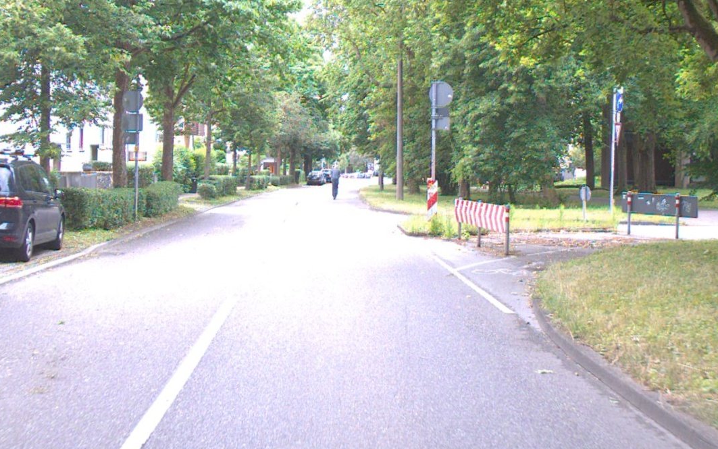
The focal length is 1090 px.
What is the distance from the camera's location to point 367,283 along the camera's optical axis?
15.3 meters

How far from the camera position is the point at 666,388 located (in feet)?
24.6

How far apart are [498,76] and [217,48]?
13.4 meters

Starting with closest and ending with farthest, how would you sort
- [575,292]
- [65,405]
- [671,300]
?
1. [65,405]
2. [671,300]
3. [575,292]

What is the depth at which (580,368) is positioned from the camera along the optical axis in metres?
8.86

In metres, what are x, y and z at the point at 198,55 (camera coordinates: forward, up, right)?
(34.96, 5.19, -5.18)

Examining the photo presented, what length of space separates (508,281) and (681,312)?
18.8 feet

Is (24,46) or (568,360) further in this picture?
(24,46)

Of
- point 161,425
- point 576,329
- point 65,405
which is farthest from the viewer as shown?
point 576,329

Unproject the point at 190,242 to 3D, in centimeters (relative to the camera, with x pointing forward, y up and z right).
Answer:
(2368, -38, -366)

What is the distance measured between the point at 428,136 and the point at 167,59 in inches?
954

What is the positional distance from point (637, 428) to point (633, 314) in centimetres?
342

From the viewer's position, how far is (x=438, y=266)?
1824 cm

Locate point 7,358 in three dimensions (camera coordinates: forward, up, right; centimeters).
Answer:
(883, -103, -284)

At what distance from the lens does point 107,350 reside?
9274mm

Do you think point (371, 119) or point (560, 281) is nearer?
point (560, 281)

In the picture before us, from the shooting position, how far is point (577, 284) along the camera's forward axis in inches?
509

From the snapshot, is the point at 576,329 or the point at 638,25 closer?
the point at 576,329

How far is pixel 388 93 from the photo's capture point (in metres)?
56.9

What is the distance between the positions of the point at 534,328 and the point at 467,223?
16207 mm

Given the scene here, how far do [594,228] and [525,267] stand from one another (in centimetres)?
1096

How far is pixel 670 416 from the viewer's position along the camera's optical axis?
695cm

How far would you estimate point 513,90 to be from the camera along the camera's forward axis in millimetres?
40753
